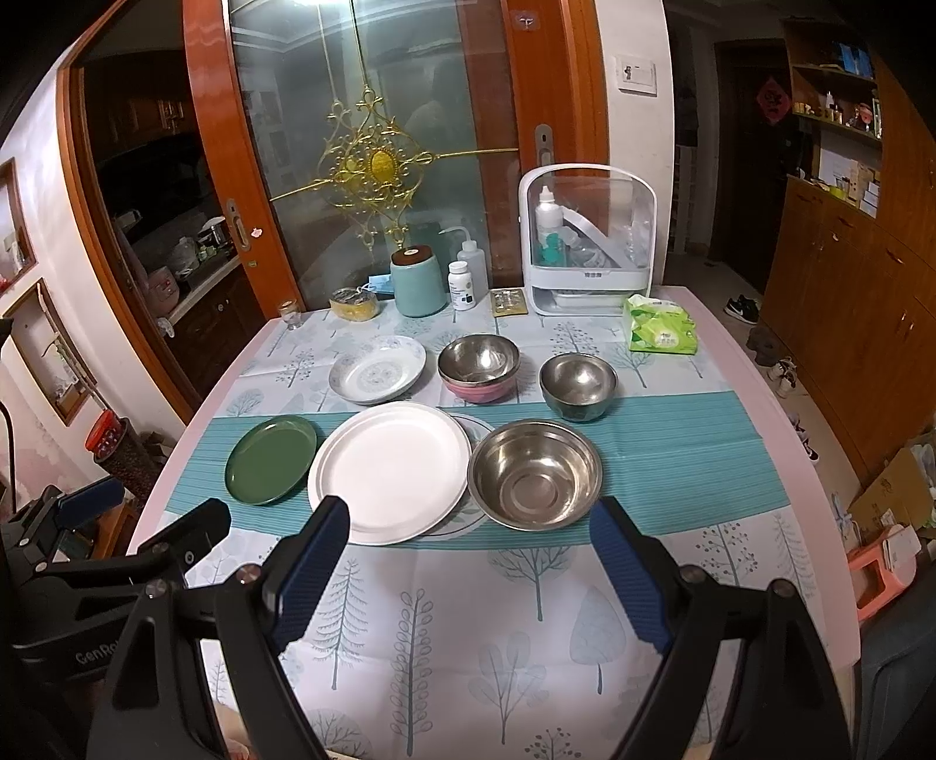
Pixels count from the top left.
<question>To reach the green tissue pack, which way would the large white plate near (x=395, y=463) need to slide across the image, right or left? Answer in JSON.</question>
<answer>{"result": "right"}</answer>
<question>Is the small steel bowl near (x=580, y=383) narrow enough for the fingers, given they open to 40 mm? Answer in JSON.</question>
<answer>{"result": false}</answer>
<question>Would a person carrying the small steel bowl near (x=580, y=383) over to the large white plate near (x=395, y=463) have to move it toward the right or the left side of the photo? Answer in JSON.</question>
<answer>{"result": "left"}</answer>
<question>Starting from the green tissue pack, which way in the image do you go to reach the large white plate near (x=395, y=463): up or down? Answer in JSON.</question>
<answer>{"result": "down"}</answer>
